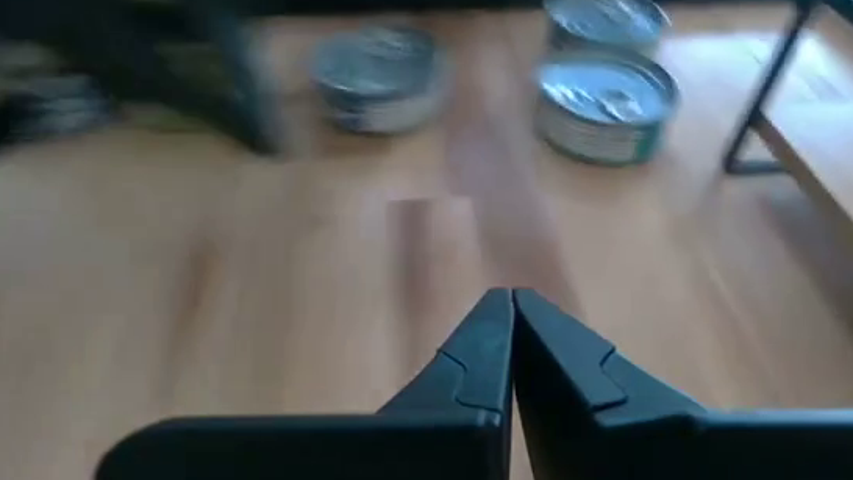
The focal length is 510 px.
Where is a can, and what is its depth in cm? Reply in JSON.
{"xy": [606, 88], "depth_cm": 31.5}
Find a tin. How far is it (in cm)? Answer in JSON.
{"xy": [603, 16], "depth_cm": 37.6}
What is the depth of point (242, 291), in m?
0.24
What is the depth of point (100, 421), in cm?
19.9
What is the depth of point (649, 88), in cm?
31.7
